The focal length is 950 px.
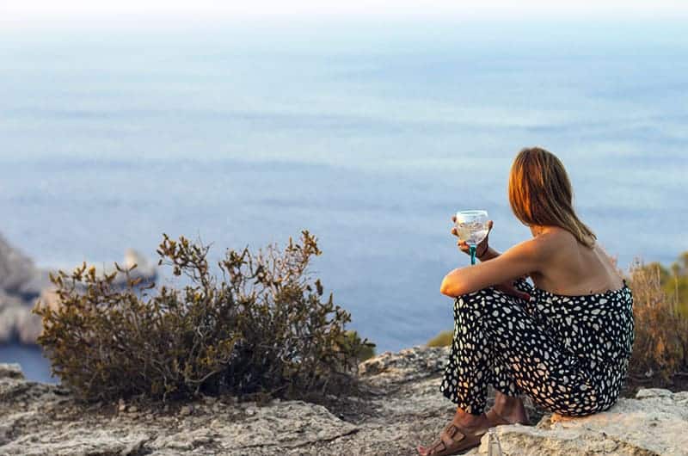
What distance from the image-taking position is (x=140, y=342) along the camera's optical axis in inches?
197

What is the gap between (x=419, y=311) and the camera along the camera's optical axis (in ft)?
246

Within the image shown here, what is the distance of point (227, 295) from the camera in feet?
16.8

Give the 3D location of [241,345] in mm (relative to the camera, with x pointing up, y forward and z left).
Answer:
(-624, 5055, 546)

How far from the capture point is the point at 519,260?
3.64 metres

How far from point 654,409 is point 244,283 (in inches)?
89.5

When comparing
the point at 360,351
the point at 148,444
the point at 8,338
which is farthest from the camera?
the point at 8,338

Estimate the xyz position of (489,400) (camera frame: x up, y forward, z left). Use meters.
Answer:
(-0.90, 4.96, -0.76)

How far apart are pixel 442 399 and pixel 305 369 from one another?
0.77 meters

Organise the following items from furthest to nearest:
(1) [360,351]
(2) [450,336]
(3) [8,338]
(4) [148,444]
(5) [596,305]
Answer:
(3) [8,338] > (2) [450,336] > (1) [360,351] > (4) [148,444] > (5) [596,305]

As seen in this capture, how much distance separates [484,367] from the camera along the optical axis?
3.78 metres

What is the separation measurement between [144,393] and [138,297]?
52 centimetres

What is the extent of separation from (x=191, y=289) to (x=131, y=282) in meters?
0.32

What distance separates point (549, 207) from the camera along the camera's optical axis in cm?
365

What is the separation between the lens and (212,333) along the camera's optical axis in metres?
5.07

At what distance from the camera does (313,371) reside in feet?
16.9

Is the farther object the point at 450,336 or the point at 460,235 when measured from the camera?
the point at 450,336

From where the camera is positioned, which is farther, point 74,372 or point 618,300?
point 74,372

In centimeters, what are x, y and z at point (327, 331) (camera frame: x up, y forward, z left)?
(-56, 518, 9)

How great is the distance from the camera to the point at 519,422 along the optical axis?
3984 mm

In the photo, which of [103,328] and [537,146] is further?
[103,328]

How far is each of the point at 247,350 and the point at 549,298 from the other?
6.27 feet

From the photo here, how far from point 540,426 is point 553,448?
1.01ft
